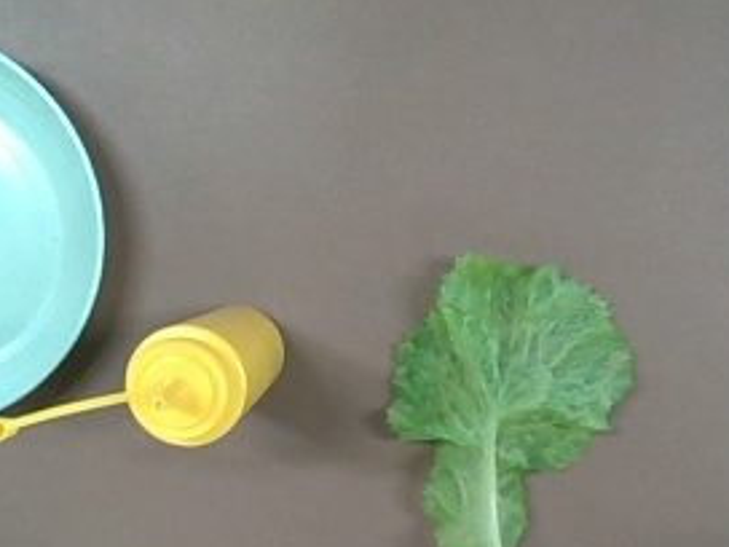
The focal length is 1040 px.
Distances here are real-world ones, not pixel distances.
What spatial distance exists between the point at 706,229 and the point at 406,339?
16.1 centimetres

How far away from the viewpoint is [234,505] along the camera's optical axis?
545 mm

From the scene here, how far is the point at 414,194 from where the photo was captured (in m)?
0.535

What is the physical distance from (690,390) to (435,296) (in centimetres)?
14.0

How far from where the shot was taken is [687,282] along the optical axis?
1.731 feet

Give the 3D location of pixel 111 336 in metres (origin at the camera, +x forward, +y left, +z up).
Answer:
(0.546, 0.132, -0.034)

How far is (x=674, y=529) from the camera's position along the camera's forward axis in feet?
1.741

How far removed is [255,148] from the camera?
1.770 feet

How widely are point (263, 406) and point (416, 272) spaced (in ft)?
0.348

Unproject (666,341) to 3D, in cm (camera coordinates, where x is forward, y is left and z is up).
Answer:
(52.9, -15.5, -3.6)

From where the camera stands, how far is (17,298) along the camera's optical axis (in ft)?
1.778

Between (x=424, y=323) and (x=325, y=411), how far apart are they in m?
0.070

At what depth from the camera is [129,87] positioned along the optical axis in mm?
542

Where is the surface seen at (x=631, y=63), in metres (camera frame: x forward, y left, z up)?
(0.527, -0.132, 0.103)

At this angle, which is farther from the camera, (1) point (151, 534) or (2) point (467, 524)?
(1) point (151, 534)

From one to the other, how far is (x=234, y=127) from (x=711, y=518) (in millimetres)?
319

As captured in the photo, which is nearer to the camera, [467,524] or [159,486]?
[467,524]

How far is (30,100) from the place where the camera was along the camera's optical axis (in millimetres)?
526

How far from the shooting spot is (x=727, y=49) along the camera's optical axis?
20.61 inches

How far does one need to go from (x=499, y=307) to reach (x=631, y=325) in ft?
0.232
